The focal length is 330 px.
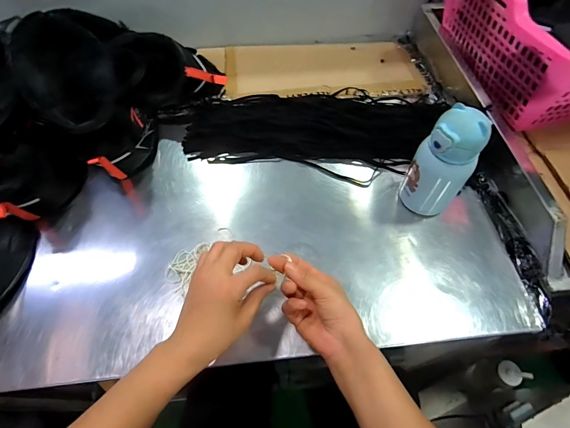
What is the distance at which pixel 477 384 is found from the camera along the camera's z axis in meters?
1.038

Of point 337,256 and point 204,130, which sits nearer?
point 337,256

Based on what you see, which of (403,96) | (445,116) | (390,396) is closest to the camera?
(390,396)

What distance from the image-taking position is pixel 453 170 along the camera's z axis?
48.0 cm

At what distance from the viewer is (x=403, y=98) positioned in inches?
27.04

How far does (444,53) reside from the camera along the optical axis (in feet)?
2.244

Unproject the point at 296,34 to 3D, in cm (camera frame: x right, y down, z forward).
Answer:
(3.3, -49.0, 89.4)

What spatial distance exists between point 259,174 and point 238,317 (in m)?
0.305

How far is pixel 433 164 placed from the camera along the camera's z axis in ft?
1.591

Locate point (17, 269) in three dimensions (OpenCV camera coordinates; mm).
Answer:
(-405, 84, 496)

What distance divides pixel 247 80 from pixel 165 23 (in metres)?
0.263

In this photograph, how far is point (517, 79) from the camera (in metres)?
0.544

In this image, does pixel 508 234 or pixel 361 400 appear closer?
pixel 361 400

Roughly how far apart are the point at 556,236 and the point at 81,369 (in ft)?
2.208

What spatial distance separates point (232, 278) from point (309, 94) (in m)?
0.493

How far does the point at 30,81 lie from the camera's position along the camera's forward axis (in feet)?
1.572

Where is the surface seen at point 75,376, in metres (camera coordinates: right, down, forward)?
(-0.275, 0.213, 0.430)

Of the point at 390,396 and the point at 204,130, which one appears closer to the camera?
the point at 390,396

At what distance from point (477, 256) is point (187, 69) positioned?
23.29 inches

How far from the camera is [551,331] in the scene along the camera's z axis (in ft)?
3.708

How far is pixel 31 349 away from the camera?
44.9cm

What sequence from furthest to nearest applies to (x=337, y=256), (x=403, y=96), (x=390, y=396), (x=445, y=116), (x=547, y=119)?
(x=403, y=96), (x=547, y=119), (x=337, y=256), (x=445, y=116), (x=390, y=396)

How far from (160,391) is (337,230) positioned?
337 millimetres
